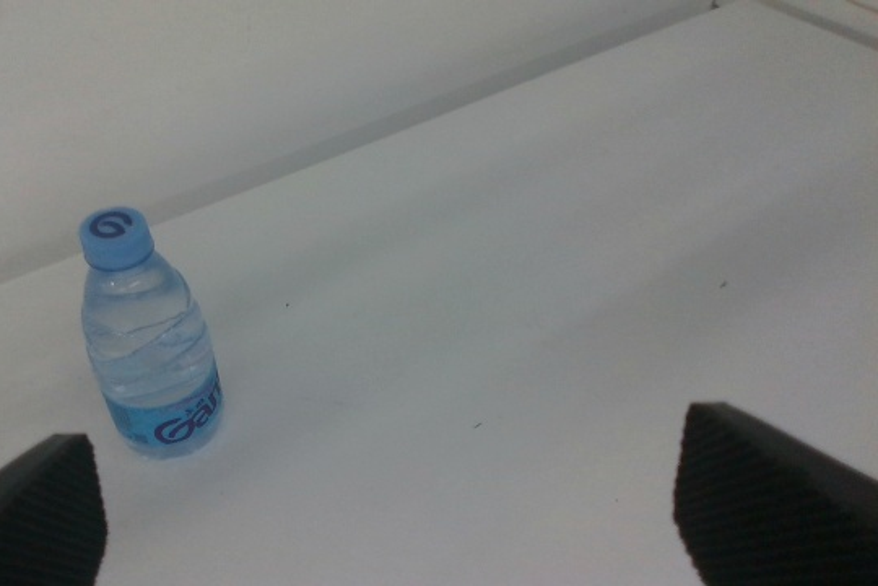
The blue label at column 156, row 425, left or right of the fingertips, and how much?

Left: 4.7 inches

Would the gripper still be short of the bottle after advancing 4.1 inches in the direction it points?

Yes

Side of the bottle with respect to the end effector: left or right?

Left

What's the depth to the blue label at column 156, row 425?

16.8 inches

